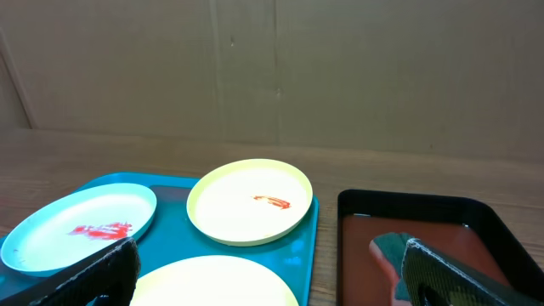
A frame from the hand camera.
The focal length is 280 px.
**Question:** How far is the spot at pixel (76,142) from me, looking through this camera? Answer in a sentence.
**Answer:** The depth is 74.3 cm.

**Question:** Give the depth of the spot at pixel (337,131) relative to the camera. Answer in a sentence.
**Answer:** It's 61.6 cm away.

**Question:** What's the depth to the spot at pixel (104,238)? Tell me briefly.
**Answer:** About 37.4 cm from the camera.

**Question:** Camera-to-spot at pixel (289,80) range? Answer in a sentence.
**Answer:** It's roughly 60.3 cm from the lens.

**Question:** I want to know how far the spot at pixel (477,80) is from the camera. Answer in a sentence.
**Answer:** The depth is 50.7 cm.

**Question:** Tell me the distance from the camera to the spot at pixel (461,31). Answer in a sentence.
**Answer:** The depth is 48.7 cm.

**Question:** What distance separates the spot at pixel (306,172) from the spot at pixel (76,142)? Answer in a sentence.
**Answer:** It's about 63.7 cm.

**Question:** Range to the spot at pixel (306,172)? Tell me briefly.
**Answer:** Roughly 52.8 cm.

